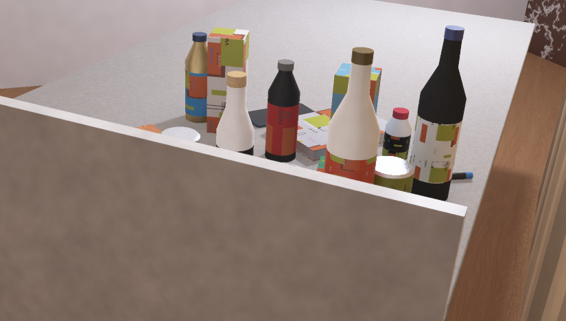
Estimate the distance between the camera and the bottle @ (397,135). Report lengths in feet. Just the number.
4.1
What distance is the box @ (220,62) from the camera at? Report lengths in feet. Just the number.
4.3
Which is at a greater distance from the camera, the point at (140,272) or the point at (312,160)?
point at (312,160)
The point at (394,155) or the point at (263,74): which one is nearer the camera?
point at (394,155)
distance the box @ (220,62) and the point at (263,74)
Report lengths in feet. Just the number.
1.4
